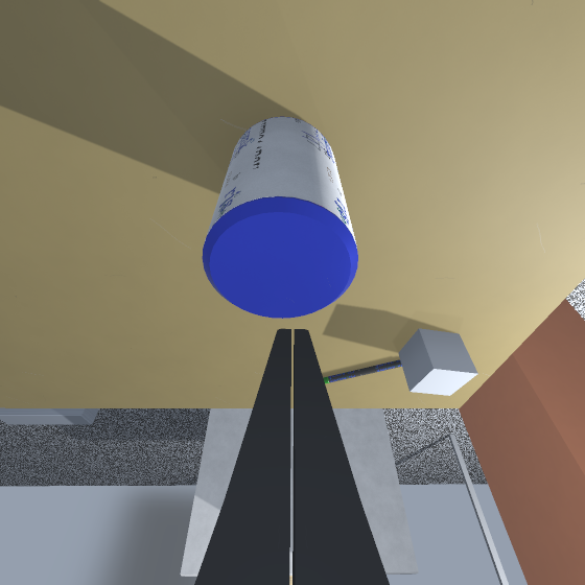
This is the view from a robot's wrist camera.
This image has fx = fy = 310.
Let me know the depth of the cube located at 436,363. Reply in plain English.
It's about 32.5 centimeters away.

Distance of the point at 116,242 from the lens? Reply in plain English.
Somewhere near 26.5 centimeters.

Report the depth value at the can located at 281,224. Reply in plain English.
12.5 centimeters from the camera.

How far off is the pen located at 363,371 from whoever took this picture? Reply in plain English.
41.2 centimeters from the camera.

